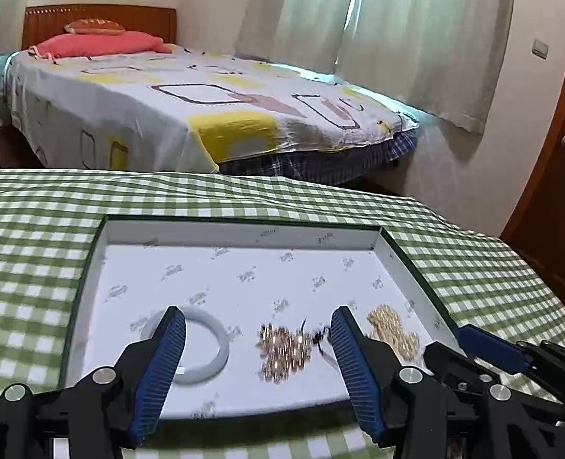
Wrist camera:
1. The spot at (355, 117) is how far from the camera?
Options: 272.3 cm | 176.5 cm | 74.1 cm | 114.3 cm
114.3 cm
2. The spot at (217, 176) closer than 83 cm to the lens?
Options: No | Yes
Yes
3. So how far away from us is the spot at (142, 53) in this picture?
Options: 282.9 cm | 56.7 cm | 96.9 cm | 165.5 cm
165.5 cm
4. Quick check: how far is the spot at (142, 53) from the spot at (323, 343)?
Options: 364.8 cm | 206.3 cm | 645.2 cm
206.3 cm
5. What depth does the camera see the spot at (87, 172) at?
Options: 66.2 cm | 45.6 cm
45.6 cm
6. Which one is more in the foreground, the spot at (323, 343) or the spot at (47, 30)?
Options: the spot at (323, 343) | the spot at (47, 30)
the spot at (323, 343)
